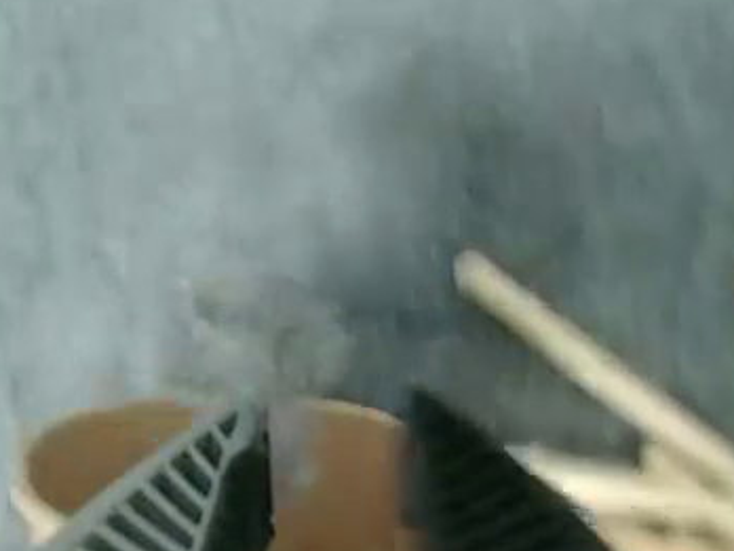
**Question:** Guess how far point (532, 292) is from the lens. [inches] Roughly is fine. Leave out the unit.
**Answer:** 7

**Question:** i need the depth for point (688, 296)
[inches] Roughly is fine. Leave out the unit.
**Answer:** 7

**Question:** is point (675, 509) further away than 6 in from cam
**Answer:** Yes.

